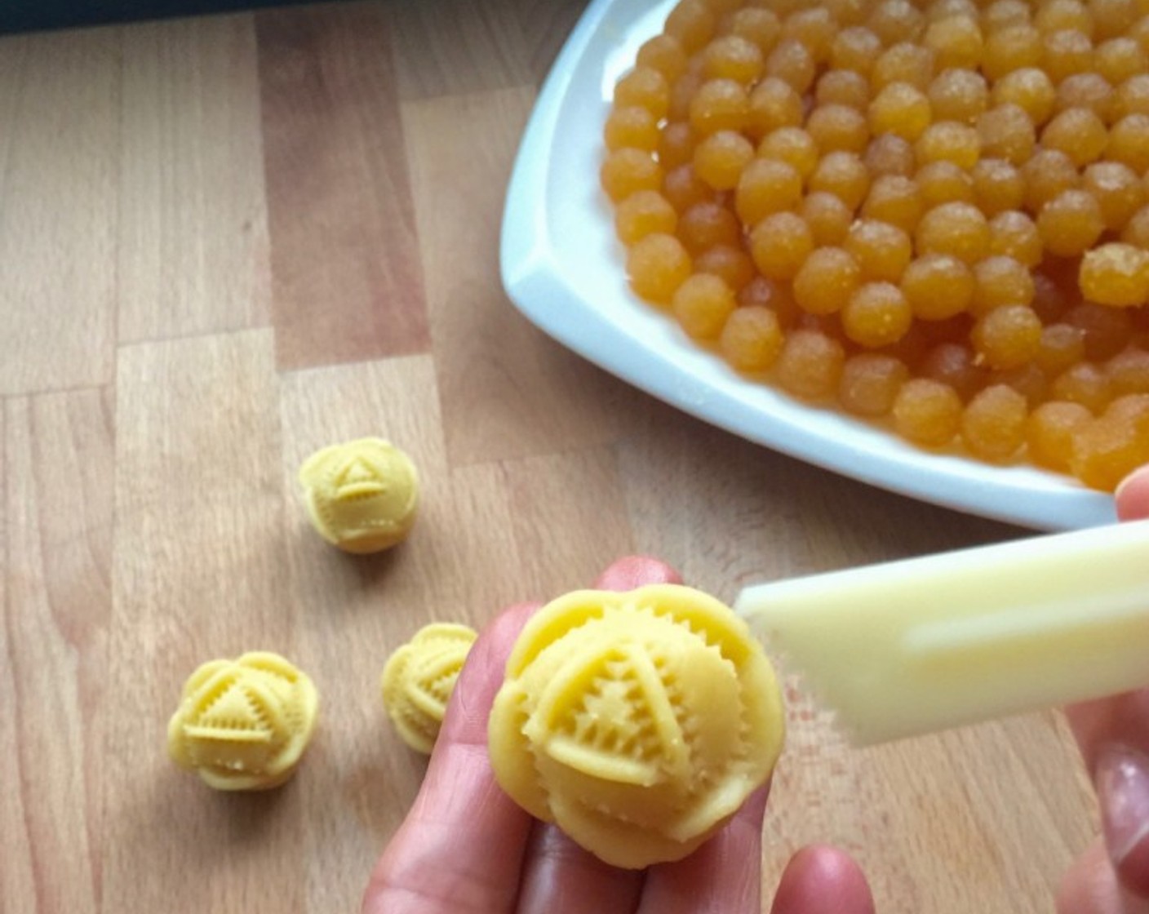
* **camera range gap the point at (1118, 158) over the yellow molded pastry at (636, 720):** 11.6 cm.
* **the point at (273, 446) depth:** 36.0 cm.
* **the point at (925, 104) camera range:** 36.7 cm.
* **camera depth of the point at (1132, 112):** 36.2 cm.
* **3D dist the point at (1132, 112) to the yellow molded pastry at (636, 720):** 18.5 cm.
